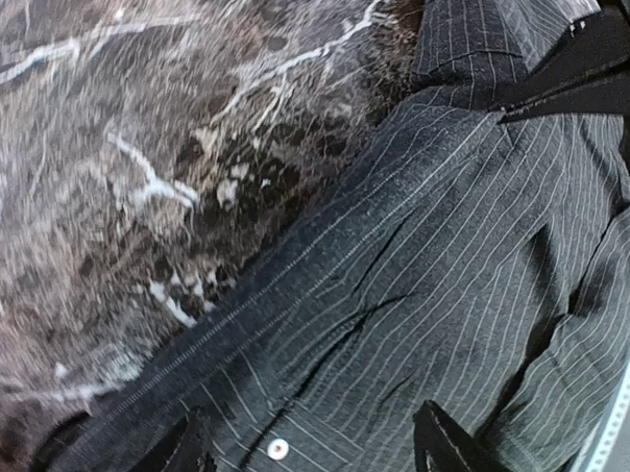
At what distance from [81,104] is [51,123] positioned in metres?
0.023

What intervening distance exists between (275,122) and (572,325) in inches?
10.41

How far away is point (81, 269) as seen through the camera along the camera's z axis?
0.556 ft

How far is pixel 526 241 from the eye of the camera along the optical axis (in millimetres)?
236

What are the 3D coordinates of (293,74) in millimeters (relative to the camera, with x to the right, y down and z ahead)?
(-14, -105, 217)

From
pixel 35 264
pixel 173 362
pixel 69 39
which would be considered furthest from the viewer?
pixel 69 39

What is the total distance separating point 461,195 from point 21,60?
1.059 feet

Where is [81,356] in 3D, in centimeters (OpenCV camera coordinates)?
(-12.9, 6.8, 16.2)

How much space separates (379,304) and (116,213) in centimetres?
15.7

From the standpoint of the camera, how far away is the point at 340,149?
21.6cm

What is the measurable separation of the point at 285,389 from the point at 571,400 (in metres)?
0.214

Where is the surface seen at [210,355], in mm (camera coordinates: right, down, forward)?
(-45, 52, 146)

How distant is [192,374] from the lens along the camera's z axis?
14.2 centimetres

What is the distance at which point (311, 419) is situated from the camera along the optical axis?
0.559 ft

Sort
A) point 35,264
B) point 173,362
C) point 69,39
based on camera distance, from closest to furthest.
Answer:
1. point 173,362
2. point 35,264
3. point 69,39

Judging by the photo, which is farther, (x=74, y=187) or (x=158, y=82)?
(x=158, y=82)

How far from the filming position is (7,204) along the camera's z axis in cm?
16.1

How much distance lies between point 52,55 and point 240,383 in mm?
243

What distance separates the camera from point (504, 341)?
22.3cm

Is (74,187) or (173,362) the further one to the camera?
(74,187)

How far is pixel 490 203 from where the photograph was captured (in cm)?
22.6

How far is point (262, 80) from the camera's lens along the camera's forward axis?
0.693 feet

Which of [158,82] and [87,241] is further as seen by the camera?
[158,82]
